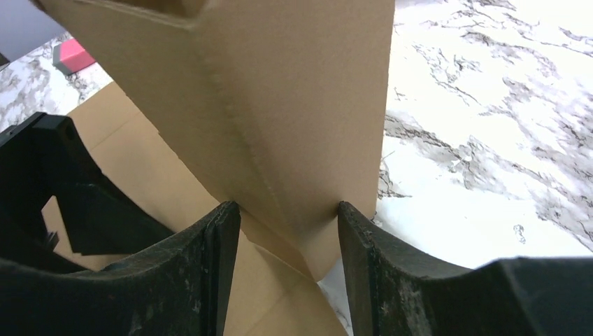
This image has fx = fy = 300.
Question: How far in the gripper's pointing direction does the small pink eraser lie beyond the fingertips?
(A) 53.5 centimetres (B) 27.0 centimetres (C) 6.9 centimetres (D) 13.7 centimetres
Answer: B

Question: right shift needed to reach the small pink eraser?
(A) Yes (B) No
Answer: B

